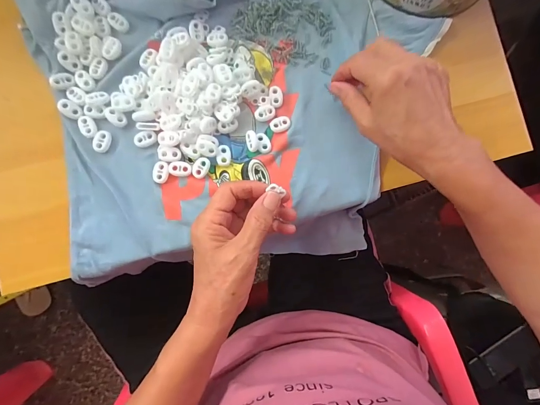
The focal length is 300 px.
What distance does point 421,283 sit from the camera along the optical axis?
2.406ft

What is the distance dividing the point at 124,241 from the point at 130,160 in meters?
0.083

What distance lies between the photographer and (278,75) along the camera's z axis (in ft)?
1.080

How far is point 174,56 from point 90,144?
12.1 cm

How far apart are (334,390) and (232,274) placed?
12.4 cm

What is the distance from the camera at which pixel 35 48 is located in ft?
0.960

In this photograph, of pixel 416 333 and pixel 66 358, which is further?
pixel 66 358

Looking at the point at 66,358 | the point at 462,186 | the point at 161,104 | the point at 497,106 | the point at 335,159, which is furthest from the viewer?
the point at 66,358

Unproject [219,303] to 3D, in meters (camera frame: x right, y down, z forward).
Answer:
(-0.041, 0.083, 0.244)

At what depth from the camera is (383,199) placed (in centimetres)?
55.3

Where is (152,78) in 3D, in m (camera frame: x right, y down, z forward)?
(-0.118, -0.126, 0.301)

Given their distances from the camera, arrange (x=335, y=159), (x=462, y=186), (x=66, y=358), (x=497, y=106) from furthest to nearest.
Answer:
1. (x=66, y=358)
2. (x=497, y=106)
3. (x=335, y=159)
4. (x=462, y=186)

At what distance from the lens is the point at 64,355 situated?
0.776 m

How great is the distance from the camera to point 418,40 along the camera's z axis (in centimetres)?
34.6

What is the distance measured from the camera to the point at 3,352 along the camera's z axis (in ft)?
2.415

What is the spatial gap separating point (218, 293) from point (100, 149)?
0.190m

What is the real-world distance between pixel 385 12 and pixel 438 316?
38.5 centimetres

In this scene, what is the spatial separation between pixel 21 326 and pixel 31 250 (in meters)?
0.637

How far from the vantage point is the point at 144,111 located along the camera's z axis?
0.998 ft

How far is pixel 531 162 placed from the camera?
0.720 m

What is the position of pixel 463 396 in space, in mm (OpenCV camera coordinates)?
(238, 240, 368)

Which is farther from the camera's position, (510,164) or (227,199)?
(510,164)

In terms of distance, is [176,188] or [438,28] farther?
[438,28]
